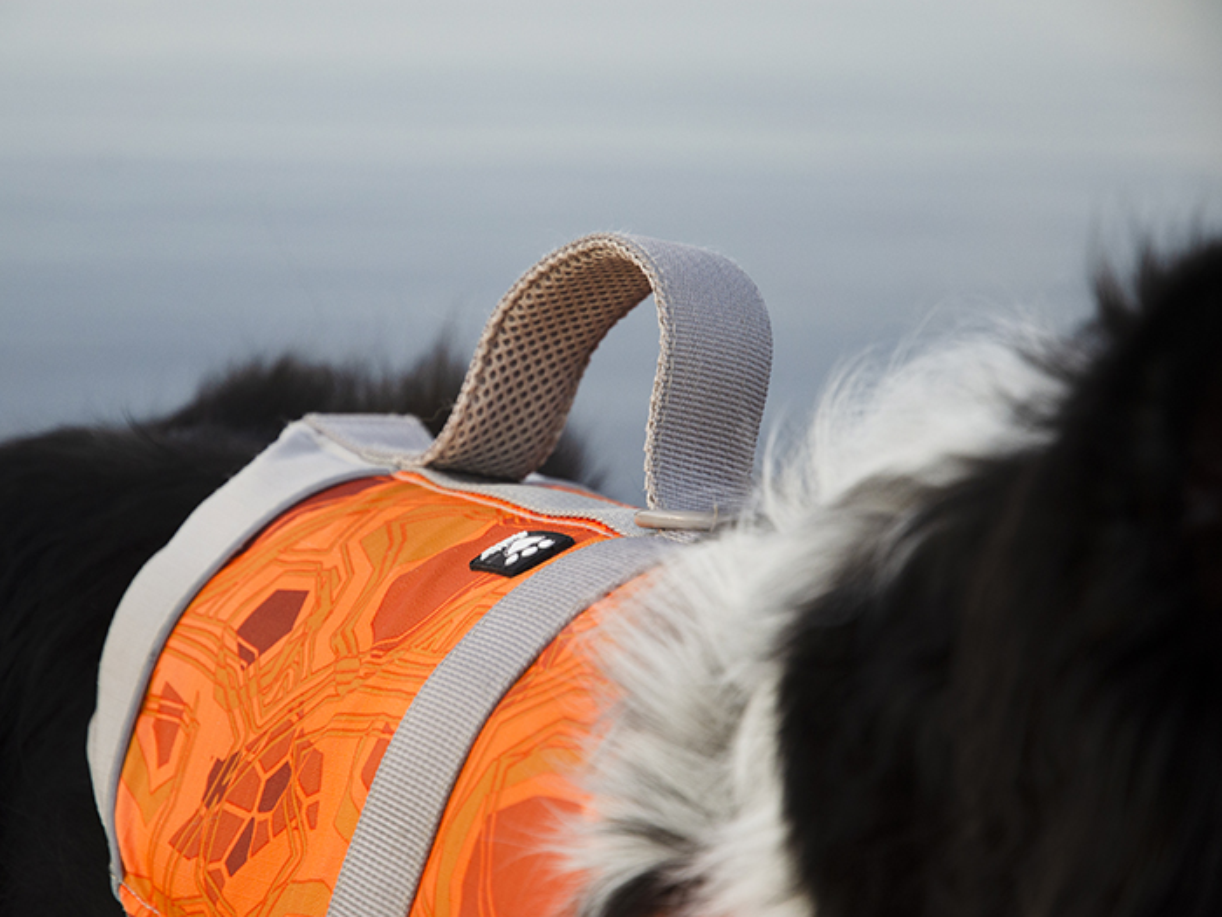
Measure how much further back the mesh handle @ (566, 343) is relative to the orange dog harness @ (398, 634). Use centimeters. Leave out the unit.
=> 10.3
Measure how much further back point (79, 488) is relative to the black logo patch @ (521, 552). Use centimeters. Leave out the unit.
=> 14.5
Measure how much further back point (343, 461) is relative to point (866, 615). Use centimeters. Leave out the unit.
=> 28.0
